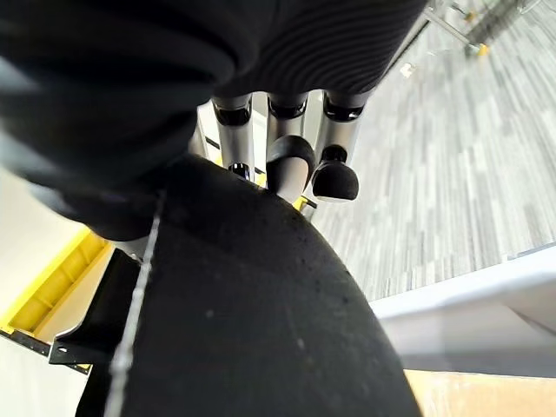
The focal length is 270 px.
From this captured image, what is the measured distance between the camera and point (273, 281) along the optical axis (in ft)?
0.215

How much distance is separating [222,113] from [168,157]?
74mm

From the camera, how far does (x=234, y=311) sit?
2.10 inches

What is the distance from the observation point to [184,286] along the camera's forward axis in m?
0.052

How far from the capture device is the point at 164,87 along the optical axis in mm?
51

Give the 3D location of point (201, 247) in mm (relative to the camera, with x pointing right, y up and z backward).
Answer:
(-14, -6, -61)

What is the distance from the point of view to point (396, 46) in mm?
78

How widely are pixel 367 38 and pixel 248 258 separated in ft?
0.207

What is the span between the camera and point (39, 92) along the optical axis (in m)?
0.045

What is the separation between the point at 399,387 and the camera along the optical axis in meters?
0.064

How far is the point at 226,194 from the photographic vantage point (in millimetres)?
83

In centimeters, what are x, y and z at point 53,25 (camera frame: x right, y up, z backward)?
(-3.1, 2.9, -3.9)

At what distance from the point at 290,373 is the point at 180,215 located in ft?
0.137

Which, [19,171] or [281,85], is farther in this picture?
[281,85]

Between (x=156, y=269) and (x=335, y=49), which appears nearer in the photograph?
(x=156, y=269)

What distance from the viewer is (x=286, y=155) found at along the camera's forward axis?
11.4 centimetres

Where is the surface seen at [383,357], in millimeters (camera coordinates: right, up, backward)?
(29, -33, -68)

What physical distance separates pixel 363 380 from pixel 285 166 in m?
0.081

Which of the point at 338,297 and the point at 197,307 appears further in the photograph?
the point at 338,297

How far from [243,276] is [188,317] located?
1.7 centimetres

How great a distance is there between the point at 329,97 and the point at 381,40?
0.032 metres
